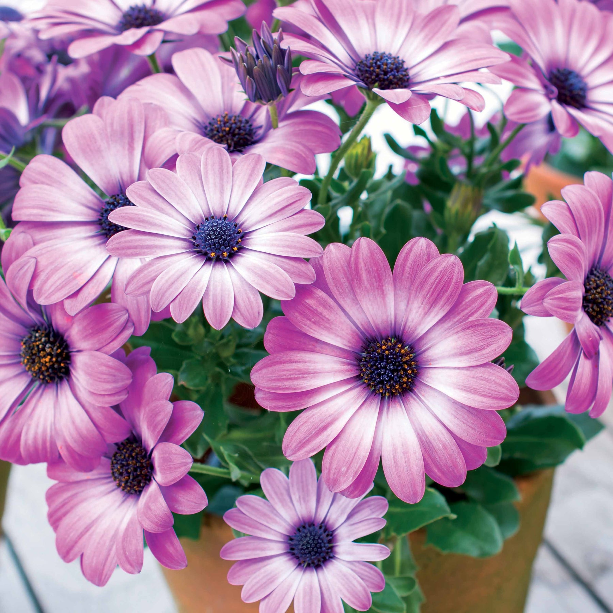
Planning a pinch grasp on the pink and white petal at pixel <401, 454>: how wide is it, in inches?
Answer:
0.4
How much is the width of the osteospermum flower at pixel <389, 368>, in inches?
Answer:
2.6
wondering how long the pink and white petal at pixel <401, 454> is
[inches]
Answer:
1.0
Would the unopened flower bud at pixel <263, 66> go between two walls 0.34 in apart? Return a boolean.
Answer:
false
At what distance from the camera does the unopened flower bud at pixel <263, 66> appear, in inches?
Answer:
9.8
